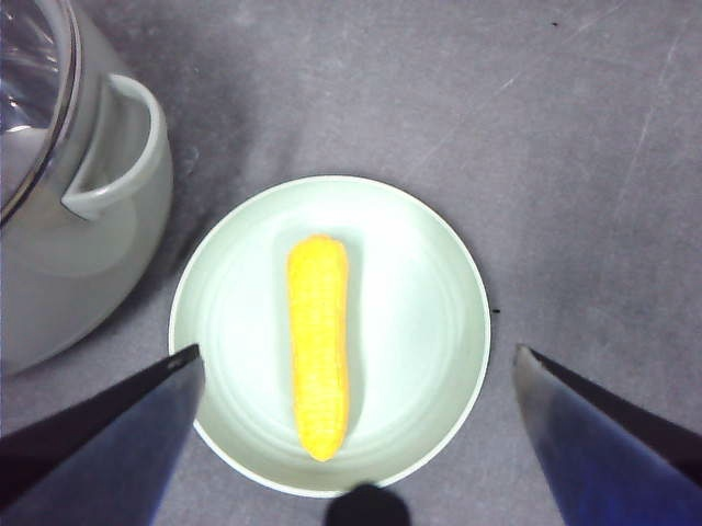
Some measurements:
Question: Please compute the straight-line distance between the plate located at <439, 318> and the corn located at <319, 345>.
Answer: 3 inches

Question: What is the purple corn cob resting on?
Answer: The corn is yellow; it's on a plate.

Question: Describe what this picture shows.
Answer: A toy-like ear of corn lies on a pale round plate on a dark grey surface, with a grey pot at the upper left and gripper fingers at the lower edges.

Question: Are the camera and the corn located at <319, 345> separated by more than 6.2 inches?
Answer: Yep

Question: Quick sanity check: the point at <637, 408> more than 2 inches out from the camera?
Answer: Yep

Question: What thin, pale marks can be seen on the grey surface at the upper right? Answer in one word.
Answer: Scratches

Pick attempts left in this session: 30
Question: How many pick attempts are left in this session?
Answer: There are 30 pick attempts left.

